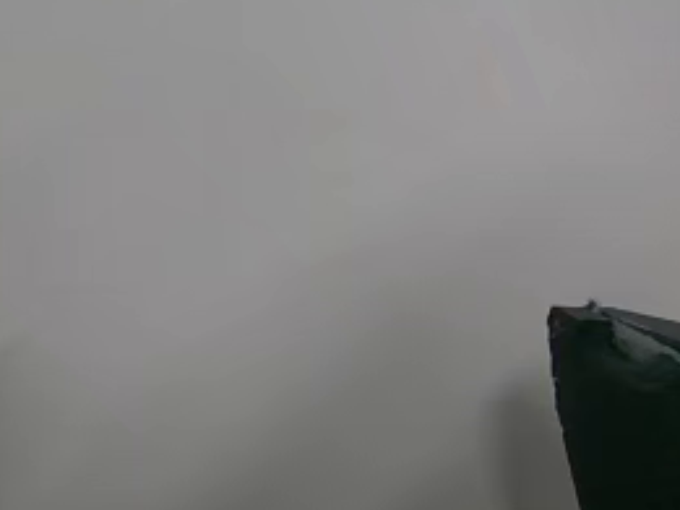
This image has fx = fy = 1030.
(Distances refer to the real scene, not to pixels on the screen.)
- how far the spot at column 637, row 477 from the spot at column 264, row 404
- 5.0 centimetres
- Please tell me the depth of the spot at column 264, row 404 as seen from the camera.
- 12.7 centimetres
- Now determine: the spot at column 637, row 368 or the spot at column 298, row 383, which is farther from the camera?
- The spot at column 298, row 383
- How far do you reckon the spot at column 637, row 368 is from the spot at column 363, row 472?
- 4.2 centimetres
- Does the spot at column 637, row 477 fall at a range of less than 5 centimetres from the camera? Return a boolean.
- False
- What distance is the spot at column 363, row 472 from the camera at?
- 12.3 centimetres
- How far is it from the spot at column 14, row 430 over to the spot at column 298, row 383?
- 3.5 centimetres
